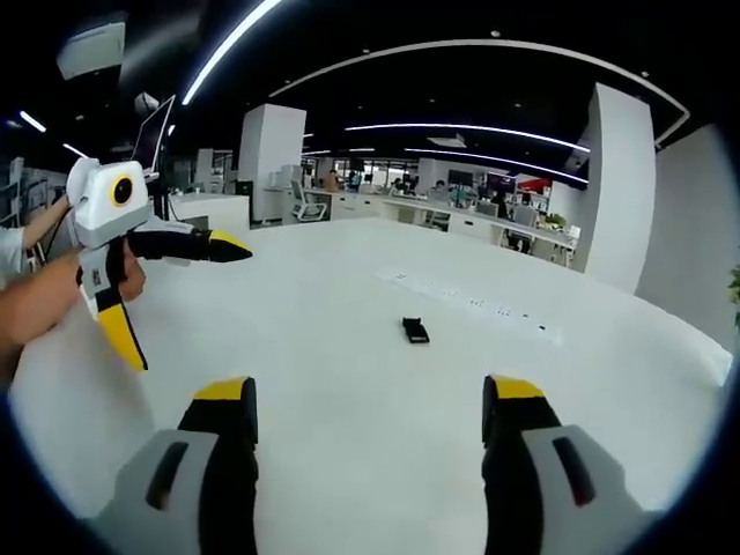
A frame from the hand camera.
> Given pixel (450, 179) and pixel (264, 237), return the one closer to the camera.
1) pixel (264, 237)
2) pixel (450, 179)
1
> Checking: how far is pixel (301, 133) from my camera right now?
1) 953cm
2) 201cm
3) 437cm
4) 2079cm
3
> Could you work out the distance between pixel (494, 140) and pixel (545, 312)?
1) 2124cm
2) 286cm
3) 1089cm
4) 558cm
4
> Measured from the camera, is pixel (494, 140) farther than pixel (545, 312)?
1) Yes
2) No
1
> Determine the distance from pixel (232, 207) to pixel (264, 237).
1) 158cm
2) 335cm
1
> Would pixel (295, 243) be more than 40cm from the camera in this shot?
1) No
2) Yes
2
> the depth at pixel (232, 207)?
1) 178cm
2) 123cm
1
